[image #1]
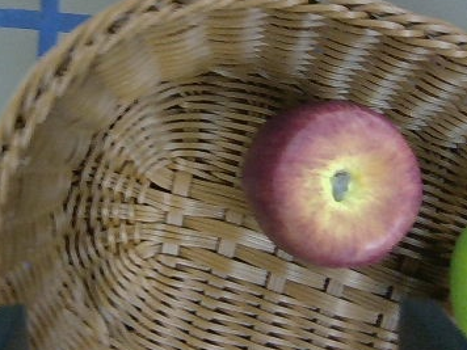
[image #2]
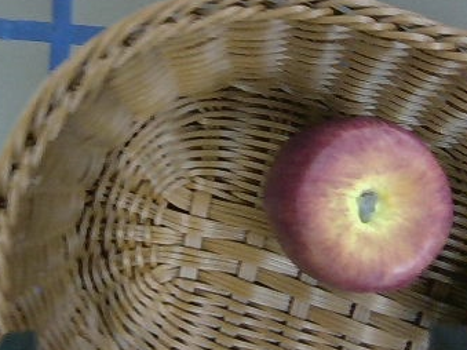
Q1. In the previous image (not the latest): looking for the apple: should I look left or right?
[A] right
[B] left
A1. A

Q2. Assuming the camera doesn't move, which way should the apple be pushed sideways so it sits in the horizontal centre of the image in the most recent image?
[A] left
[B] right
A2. A

